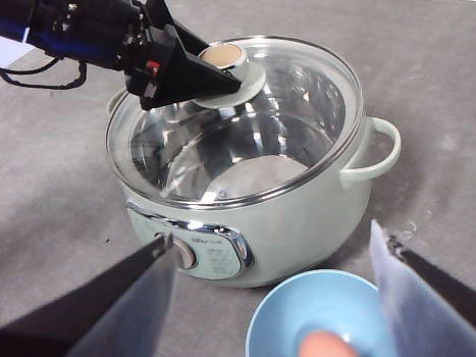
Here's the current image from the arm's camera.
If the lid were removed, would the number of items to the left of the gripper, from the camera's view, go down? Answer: yes
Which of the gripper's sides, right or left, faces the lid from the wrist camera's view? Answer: left
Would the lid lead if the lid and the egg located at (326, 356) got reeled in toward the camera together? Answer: no
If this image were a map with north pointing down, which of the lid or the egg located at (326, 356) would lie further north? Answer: the egg
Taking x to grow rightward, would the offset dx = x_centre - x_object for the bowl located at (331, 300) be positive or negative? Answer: negative
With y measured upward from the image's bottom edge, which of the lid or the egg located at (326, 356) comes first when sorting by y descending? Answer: the lid
